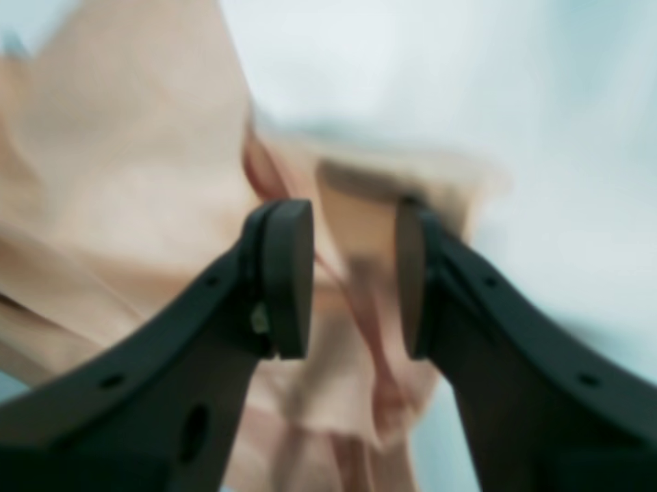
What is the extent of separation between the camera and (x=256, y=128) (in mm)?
147

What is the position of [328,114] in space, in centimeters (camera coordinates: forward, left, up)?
(14.9, 0.0, 5.2)

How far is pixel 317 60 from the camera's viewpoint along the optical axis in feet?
0.495

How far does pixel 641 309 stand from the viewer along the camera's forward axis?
0.114 meters

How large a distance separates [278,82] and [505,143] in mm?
90

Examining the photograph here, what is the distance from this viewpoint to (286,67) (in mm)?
155

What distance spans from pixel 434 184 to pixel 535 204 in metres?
0.036

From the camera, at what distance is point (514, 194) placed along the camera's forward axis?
0.127 m

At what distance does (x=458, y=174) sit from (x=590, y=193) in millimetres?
43

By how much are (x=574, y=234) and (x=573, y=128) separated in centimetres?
3.5

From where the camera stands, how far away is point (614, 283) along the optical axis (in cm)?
11.7

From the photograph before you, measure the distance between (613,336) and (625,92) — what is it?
0.257 feet

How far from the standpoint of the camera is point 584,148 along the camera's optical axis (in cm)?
11.6

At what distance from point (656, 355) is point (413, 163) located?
3.98 inches

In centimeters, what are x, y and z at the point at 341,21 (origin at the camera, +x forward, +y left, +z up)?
(14.4, -0.5, 8.7)

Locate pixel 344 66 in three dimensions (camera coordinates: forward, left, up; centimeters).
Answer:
(14.7, -0.7, 7.0)

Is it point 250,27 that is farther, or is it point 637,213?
point 250,27

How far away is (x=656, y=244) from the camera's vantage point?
111mm

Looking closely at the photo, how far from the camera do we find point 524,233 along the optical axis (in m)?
0.126
